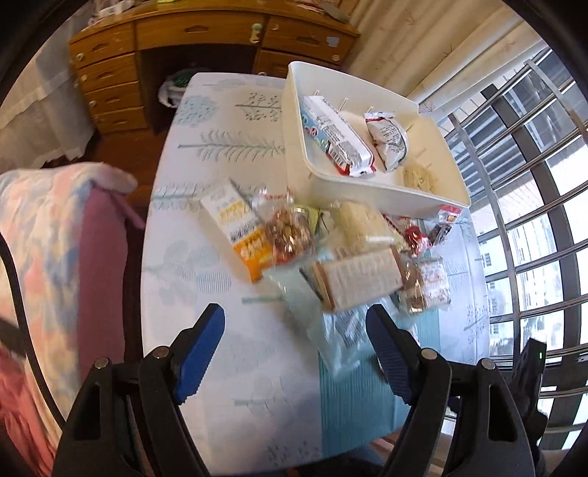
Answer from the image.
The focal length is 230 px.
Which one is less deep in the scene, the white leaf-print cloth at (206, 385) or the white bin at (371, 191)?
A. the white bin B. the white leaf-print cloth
B.
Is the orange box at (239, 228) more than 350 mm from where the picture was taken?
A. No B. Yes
A.
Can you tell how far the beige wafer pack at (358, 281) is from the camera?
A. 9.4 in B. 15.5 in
A.
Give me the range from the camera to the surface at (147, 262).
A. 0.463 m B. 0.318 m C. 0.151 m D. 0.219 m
D.
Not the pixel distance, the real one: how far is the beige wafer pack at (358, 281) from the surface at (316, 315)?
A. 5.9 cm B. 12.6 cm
A.
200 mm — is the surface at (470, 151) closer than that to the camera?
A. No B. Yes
A.
